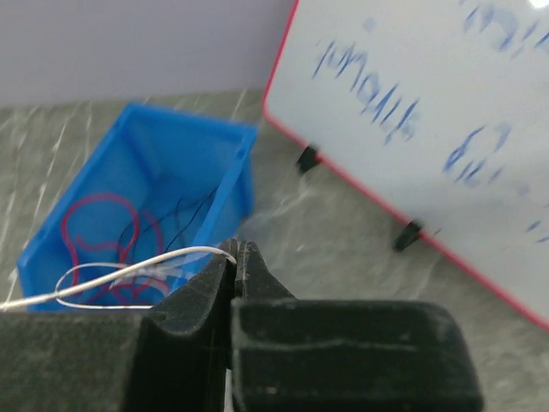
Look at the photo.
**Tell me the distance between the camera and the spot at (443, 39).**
Around 344 mm

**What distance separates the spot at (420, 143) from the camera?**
Around 384 mm

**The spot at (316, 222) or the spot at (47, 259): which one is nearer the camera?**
The spot at (47, 259)

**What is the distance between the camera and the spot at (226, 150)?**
Around 405 mm

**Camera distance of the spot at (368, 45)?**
Around 392 mm

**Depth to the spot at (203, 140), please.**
Around 403 mm

